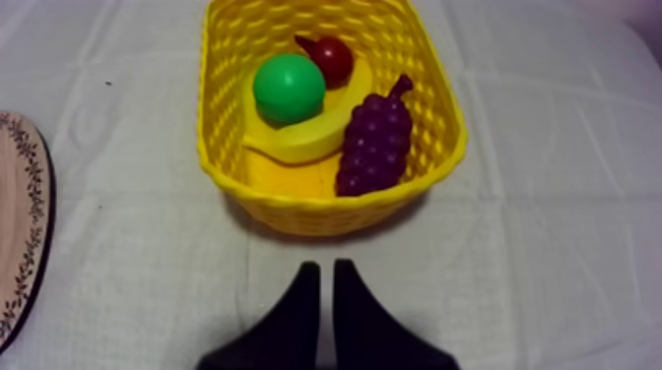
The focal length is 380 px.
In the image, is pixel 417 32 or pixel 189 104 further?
pixel 189 104

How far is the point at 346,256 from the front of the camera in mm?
310

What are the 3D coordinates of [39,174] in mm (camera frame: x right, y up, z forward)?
(-298, 12, 292)

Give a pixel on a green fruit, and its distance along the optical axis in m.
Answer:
(290, 88), 0.307 m

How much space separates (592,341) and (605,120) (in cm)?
29.0

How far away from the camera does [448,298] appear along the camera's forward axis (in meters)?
0.302

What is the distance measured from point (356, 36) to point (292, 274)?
0.760ft

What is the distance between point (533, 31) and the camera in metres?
0.468

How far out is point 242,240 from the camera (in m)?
0.305

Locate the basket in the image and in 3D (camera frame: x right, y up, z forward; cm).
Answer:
(331, 212), at (-0.6, -1.5, 22.4)

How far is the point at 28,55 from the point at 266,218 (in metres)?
0.439

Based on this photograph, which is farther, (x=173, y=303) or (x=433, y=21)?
(x=433, y=21)

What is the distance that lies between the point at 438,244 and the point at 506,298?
8.0cm

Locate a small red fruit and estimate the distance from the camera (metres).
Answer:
(332, 56), 0.342 metres

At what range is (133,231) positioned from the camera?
296 millimetres

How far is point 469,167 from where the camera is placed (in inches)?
14.08

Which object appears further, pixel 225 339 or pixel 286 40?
pixel 286 40

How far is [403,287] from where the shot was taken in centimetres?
30.2

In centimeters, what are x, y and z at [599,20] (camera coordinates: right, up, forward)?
(46.3, 30.1, 52.7)

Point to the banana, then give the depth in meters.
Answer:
[300,138], 0.315 meters

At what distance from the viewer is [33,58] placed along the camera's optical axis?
1.198 ft
